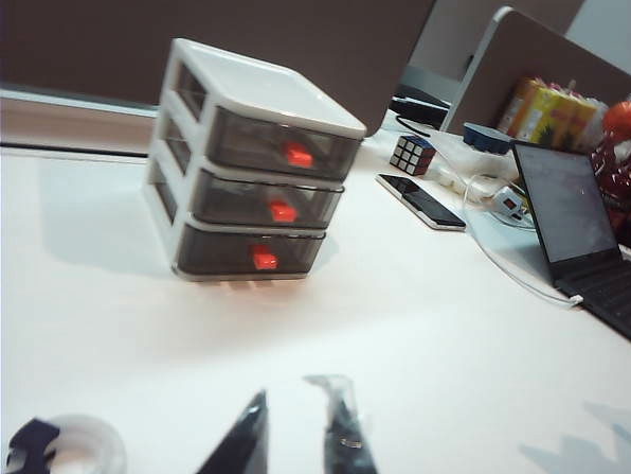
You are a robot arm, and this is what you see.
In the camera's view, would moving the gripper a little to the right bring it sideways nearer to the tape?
no
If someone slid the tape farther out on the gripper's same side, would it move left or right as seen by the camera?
left
